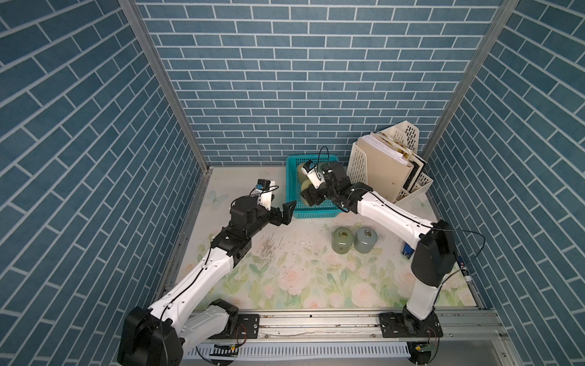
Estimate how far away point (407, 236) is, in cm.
51.5
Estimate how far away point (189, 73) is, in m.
0.89
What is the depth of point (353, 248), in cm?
93.9
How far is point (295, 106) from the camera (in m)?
1.00
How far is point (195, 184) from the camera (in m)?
1.19
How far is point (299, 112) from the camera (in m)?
1.02
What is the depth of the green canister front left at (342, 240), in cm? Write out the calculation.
True size ≈ 11.3 cm
Edge pixels: (342, 227), (342, 254)
Apparent size = 254 - 227 = 27 px
Focal length ≈ 220 px
Distance from the camera = focal length * true size / apparent size = 220 * 11.3 / 27 = 92.1 cm
